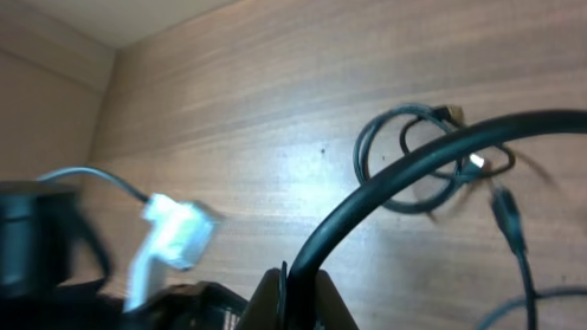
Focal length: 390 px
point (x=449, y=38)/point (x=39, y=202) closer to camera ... point (x=39, y=202)
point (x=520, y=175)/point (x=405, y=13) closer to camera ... point (x=520, y=175)
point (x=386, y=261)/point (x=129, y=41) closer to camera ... point (x=386, y=261)
